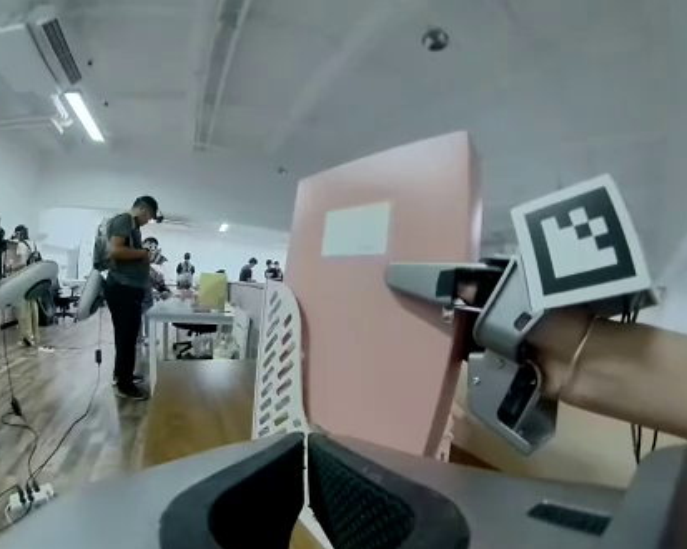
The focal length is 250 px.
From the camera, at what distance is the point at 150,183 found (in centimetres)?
352.0

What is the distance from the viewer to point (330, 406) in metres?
0.253

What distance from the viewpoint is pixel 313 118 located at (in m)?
3.461

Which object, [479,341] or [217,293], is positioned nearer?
[479,341]

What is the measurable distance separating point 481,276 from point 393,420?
145 millimetres

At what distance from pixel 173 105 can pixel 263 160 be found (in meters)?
1.830

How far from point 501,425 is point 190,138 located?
4782mm

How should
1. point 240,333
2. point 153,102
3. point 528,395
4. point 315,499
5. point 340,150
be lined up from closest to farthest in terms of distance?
1. point 315,499
2. point 528,395
3. point 240,333
4. point 153,102
5. point 340,150

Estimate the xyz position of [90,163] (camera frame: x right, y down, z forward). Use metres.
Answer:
(-4.137, -2.121, 2.890)

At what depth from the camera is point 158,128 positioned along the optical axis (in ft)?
10.060

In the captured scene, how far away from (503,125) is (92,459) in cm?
536.0

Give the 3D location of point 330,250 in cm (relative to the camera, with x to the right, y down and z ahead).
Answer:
(-1.5, -2.9, 29.7)

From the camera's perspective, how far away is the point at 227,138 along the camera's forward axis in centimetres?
368.8

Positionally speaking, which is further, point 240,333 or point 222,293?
point 222,293

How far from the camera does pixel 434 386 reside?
0.193m

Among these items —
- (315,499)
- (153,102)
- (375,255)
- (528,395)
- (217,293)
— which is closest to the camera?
(315,499)

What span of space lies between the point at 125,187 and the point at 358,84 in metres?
3.963

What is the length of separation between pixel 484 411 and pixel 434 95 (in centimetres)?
379.4

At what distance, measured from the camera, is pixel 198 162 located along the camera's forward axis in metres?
3.833

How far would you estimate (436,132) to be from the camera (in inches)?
141.80

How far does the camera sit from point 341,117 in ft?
11.322

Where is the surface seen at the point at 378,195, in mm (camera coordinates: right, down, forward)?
(38, -84, 268)

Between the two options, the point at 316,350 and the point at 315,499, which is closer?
the point at 315,499
